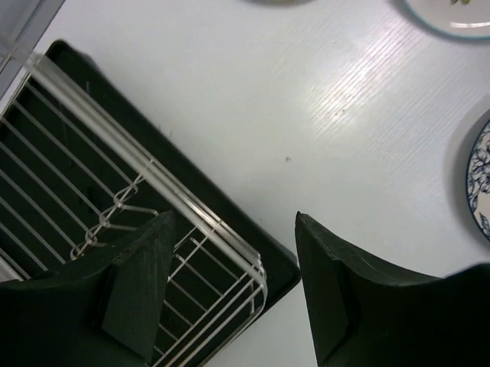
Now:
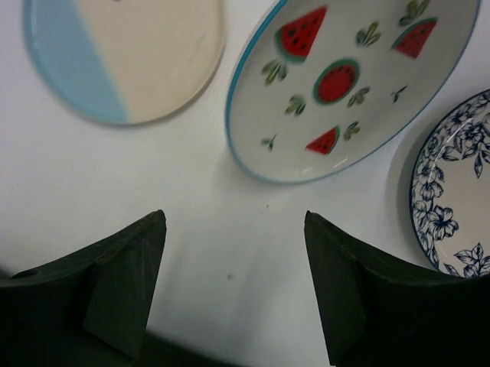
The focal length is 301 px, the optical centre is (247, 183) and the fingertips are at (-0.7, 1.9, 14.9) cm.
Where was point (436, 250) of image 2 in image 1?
[477, 202]
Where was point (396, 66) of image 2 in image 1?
out of view
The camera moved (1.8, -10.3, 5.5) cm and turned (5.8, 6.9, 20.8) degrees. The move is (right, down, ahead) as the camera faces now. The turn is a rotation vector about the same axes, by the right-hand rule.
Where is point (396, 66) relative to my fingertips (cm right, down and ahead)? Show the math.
In image 1: out of view, so can't triangulate
Depth ~ 23.0 cm
Right of the camera ~ 11.5 cm
Down from the camera ~ -9.1 cm
Offset = (right, down, depth) - fingertips = (11.5, -9.1, 23.0) - (-0.7, 1.9, 14.9) = (12.2, -11.0, 8.1) cm
Between the fingers? no
